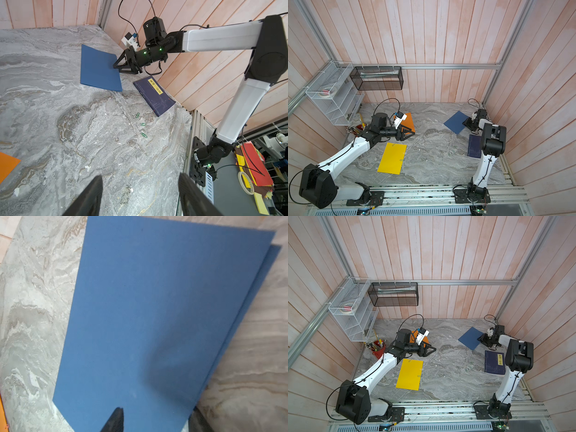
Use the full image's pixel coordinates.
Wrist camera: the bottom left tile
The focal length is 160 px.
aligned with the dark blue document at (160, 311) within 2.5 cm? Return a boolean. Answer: False
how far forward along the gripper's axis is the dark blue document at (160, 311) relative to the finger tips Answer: 3.6 cm.
